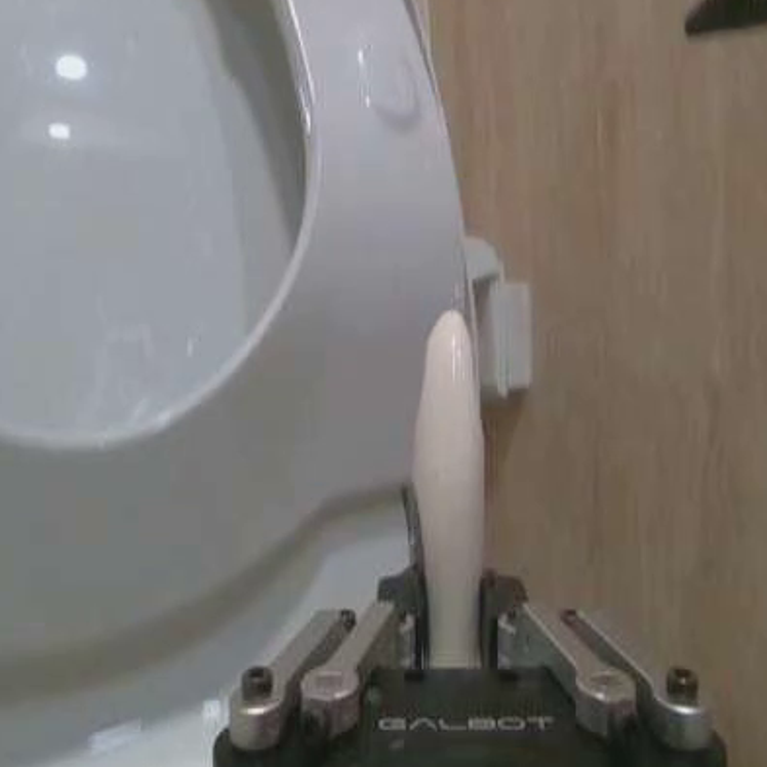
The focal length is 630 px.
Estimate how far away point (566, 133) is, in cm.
65.5
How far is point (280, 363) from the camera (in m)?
0.265
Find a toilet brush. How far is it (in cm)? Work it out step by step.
Location: (447, 477)
Edge pixels: (412, 491), (482, 489)
Apparent size = sqrt((482 - 412)^2 + (491 - 489)^2) = 70 px
True size: about 2.1 cm
Depth = focal length * true size / apparent size = 630 * 2.1 / 70 = 18.9 cm
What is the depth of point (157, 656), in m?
0.264
